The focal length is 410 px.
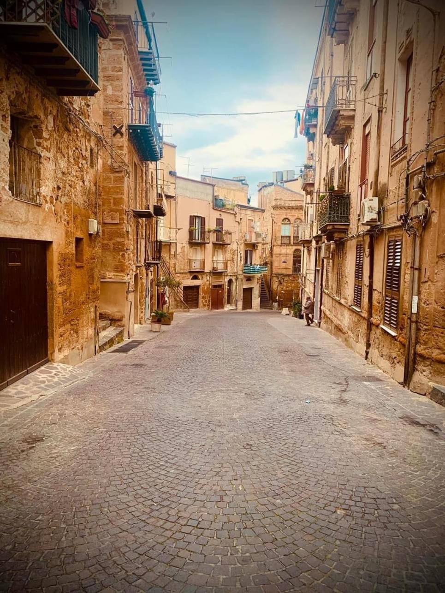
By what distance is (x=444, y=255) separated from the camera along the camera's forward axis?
701 centimetres

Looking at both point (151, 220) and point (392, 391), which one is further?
point (151, 220)

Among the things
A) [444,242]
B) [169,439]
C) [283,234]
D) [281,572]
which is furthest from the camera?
[283,234]

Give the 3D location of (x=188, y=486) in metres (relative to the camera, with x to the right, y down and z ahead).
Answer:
(-0.35, 1.96, 4.19)

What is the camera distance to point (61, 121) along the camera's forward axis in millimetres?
8648

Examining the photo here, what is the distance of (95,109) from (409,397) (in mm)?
10318

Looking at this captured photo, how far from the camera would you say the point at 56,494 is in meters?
4.00

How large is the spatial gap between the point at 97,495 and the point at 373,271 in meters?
9.01

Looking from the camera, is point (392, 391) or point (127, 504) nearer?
point (127, 504)

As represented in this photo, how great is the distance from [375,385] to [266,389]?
2.36 meters

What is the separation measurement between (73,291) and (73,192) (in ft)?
7.65

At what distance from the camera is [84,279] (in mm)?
10492

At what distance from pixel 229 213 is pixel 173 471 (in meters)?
36.4

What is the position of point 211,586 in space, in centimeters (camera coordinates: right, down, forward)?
(-8, 207, 290)

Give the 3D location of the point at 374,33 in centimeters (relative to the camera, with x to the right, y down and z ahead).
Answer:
(443, -769, 1188)

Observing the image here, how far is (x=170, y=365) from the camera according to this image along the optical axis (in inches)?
397

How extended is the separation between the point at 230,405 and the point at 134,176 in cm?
1372

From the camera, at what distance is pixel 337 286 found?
16.7m

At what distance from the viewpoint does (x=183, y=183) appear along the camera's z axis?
3472 centimetres

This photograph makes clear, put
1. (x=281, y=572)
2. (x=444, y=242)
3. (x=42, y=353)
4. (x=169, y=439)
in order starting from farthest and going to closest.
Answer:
1. (x=42, y=353)
2. (x=444, y=242)
3. (x=169, y=439)
4. (x=281, y=572)

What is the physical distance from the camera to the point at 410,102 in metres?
8.45

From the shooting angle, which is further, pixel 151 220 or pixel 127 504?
pixel 151 220

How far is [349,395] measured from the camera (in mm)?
7559
